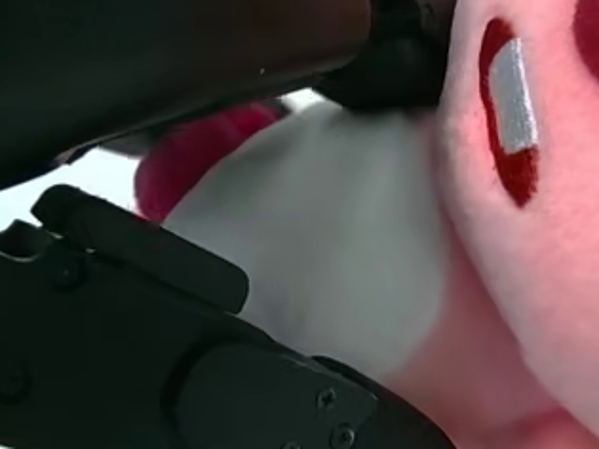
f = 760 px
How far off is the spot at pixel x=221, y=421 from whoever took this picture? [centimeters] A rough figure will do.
10
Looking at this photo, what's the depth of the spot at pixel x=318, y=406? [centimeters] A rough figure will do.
10
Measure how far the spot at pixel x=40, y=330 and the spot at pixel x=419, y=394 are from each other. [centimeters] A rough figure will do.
6
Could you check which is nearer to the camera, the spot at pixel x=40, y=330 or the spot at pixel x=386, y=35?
spot at pixel x=40, y=330
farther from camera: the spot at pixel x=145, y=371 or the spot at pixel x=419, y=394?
spot at pixel x=419, y=394
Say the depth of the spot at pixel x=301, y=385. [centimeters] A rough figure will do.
10
